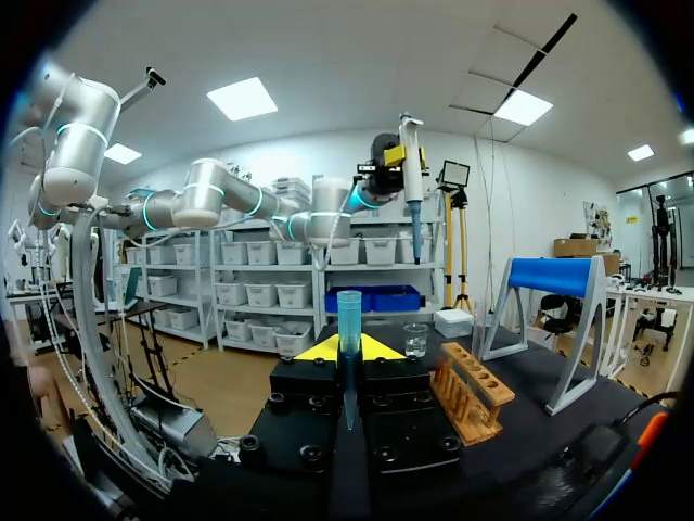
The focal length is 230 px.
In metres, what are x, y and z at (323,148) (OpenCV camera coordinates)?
(-0.349, -1.306, 2.626)

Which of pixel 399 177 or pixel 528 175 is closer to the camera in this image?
pixel 399 177

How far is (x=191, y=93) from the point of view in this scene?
142.6 centimetres

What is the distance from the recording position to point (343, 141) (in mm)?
2616

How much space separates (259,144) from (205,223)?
2.713 metres

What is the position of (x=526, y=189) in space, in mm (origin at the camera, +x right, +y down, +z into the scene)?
(2520, -921, 2499)

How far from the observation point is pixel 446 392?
13.61 inches

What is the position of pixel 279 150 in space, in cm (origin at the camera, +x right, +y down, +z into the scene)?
(-94.1, -133.5, 265.8)

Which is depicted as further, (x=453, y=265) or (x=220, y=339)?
(x=453, y=265)

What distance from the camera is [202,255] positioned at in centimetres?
227.5

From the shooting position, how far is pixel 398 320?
7.519 ft

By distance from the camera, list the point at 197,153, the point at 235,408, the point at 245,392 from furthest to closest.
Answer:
the point at 197,153 > the point at 245,392 > the point at 235,408

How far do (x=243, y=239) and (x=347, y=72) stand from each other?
217.4 centimetres

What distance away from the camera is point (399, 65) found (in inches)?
57.08

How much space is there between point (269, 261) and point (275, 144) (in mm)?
1599

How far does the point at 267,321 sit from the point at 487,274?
2704 mm

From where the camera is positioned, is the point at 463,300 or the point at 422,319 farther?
the point at 422,319

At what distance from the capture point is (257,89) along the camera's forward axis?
63.77 inches

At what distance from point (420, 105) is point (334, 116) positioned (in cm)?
98.8

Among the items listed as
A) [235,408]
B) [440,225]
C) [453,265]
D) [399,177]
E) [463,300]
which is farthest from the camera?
[453,265]

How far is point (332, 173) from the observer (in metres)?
2.608

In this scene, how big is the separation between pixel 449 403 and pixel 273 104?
2.608 meters

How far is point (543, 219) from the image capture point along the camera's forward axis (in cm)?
247.0
